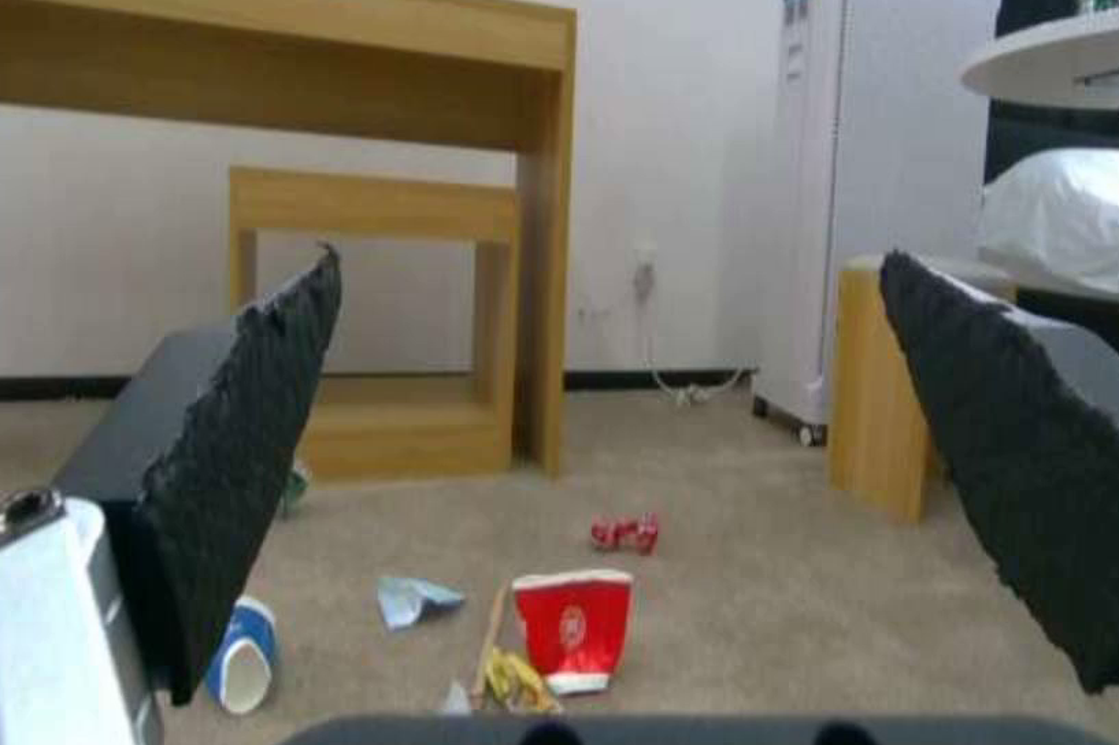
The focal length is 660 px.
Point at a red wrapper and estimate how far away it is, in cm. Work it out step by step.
Position in the image: (570, 612)
Opposite edges: (525, 637), (626, 627)
Span in the image = sqrt((626 - 525)^2 + (637 - 627)^2) = 101 px
Actual span: about 13.5 cm
Distance from the camera = focal length * actual span / span in the image = 660 * 13.5 / 101 = 88.2 cm
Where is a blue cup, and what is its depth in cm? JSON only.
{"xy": [241, 670], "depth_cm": 75.8}
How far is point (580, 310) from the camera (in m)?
2.177
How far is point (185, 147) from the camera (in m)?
1.789
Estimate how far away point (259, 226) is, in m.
1.287
